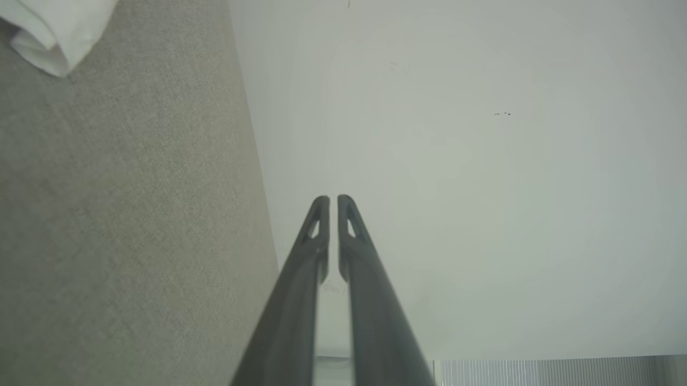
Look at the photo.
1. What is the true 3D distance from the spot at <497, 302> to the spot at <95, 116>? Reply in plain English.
105.7 cm
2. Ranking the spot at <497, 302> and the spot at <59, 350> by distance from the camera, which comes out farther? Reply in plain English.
The spot at <497, 302>.
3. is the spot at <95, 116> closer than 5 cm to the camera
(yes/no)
No.
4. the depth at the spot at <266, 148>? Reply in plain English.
It's about 62.5 cm away.
